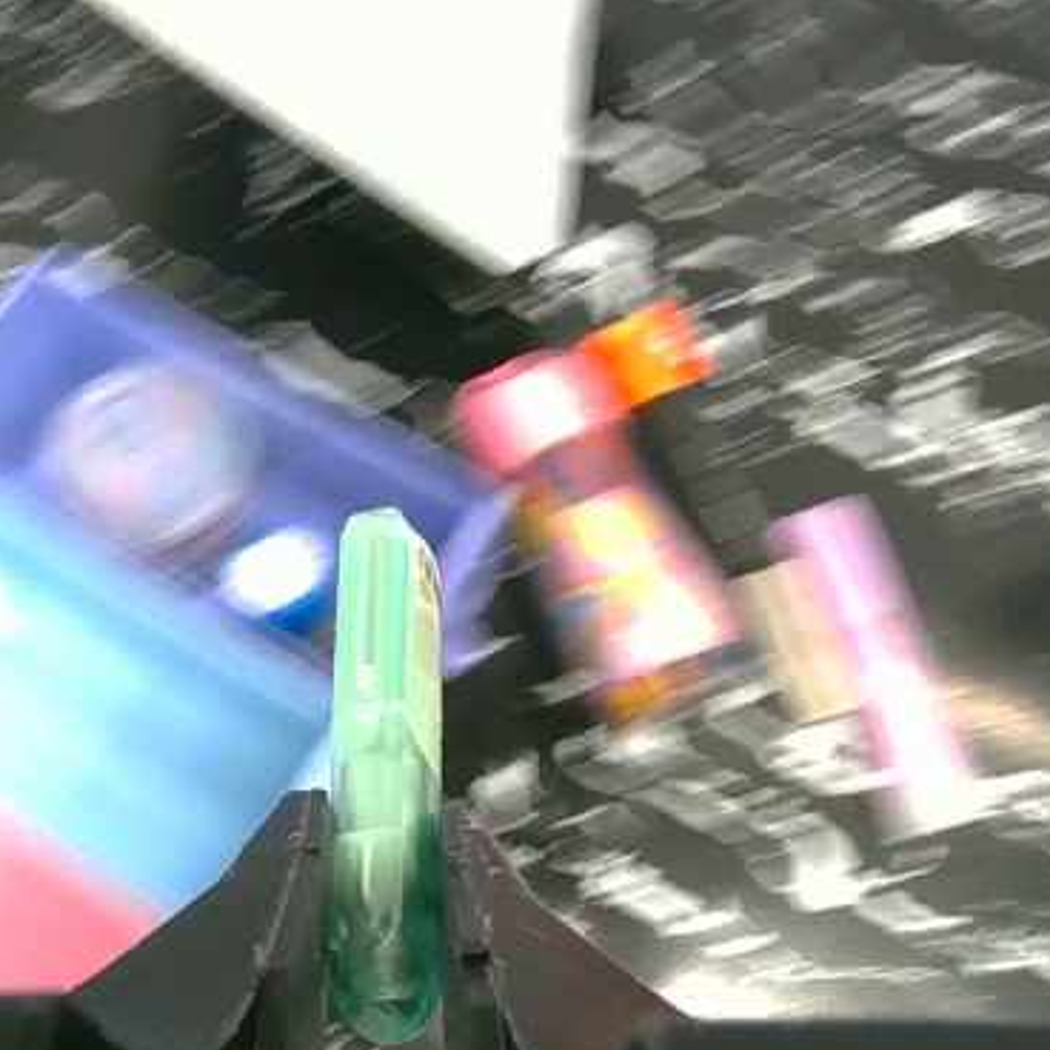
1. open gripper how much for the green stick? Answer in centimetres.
1.4 cm
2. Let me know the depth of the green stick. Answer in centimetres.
14.6 cm
